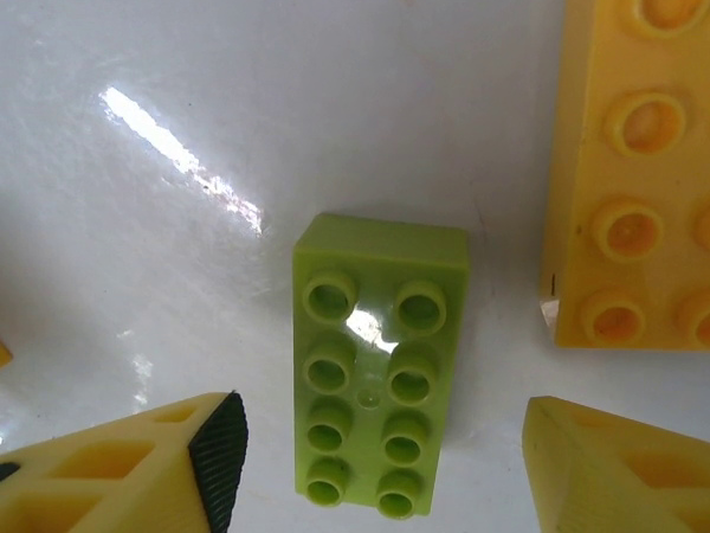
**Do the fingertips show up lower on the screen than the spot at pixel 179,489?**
No.

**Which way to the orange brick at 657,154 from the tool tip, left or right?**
My answer: right.

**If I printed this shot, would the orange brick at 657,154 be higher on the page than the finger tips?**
Yes.

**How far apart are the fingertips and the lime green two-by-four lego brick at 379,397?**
0.004 metres in a straight line.

